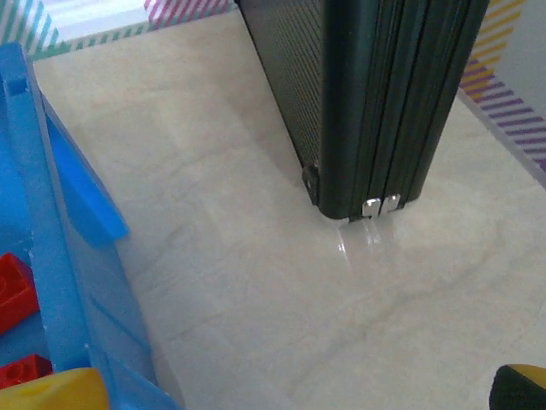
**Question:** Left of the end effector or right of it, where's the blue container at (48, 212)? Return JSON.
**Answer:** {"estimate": "left"}

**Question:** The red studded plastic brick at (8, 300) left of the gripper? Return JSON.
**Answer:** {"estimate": true}

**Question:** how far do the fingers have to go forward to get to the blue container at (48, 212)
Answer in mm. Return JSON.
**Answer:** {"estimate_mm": 50}

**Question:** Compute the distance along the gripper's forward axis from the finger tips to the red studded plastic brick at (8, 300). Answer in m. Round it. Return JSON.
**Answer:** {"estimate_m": 0.10}

